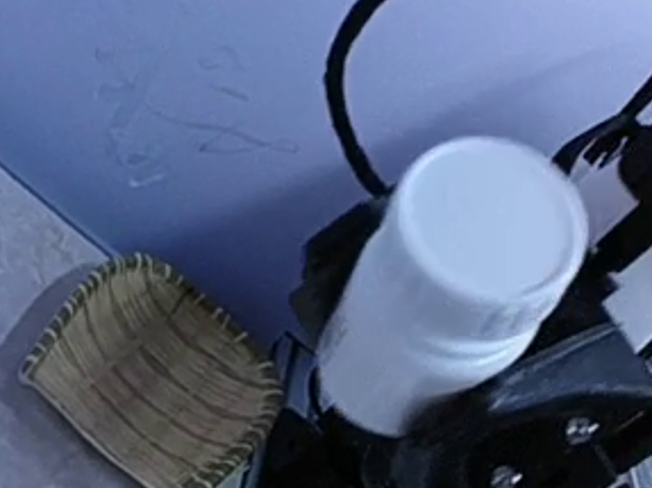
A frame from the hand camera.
Question: Need depth of the surface at [594, 232] from the camera. (in mm) Answer in JSON.
Answer: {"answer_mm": 217}

Question: From the camera, how far is the surface at [237, 341], in mm? Answer in JSON.
Answer: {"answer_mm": 625}

Question: Say the depth of the surface at [521, 346]. (in mm) Answer in JSON.
Answer: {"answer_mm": 121}

